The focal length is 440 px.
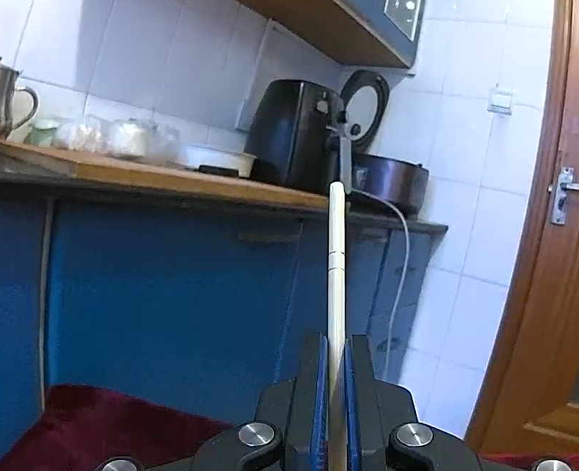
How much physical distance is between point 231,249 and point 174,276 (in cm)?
10.9

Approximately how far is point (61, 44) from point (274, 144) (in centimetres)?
57.3

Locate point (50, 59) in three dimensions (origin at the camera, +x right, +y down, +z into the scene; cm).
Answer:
(-52.4, -36.9, 80.4)

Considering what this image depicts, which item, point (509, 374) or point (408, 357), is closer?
point (509, 374)

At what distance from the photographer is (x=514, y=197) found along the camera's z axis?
50.45 inches

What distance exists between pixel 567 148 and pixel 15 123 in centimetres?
144.6

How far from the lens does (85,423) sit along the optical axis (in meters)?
0.33

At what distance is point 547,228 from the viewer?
1.19 meters

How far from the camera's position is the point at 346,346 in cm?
11.6

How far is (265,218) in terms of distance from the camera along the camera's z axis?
0.71 meters

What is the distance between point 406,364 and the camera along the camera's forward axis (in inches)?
58.30

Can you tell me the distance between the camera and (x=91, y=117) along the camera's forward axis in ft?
2.47

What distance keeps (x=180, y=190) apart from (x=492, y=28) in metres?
1.32

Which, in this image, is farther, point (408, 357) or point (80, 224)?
point (408, 357)

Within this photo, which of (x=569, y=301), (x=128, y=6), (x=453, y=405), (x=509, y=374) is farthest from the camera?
(x=453, y=405)

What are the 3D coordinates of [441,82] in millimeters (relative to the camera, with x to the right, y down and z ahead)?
(522, -536, 1425)

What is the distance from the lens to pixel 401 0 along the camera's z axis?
50.84 inches

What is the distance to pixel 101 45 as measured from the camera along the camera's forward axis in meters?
0.89

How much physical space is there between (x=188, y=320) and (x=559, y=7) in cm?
146.4

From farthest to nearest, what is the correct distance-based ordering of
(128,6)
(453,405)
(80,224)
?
(453,405) > (128,6) > (80,224)

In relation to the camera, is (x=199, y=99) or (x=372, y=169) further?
(x=372, y=169)

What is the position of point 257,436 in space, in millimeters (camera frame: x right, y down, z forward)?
(-7, 39, 81)

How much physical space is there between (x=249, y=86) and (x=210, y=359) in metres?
0.89
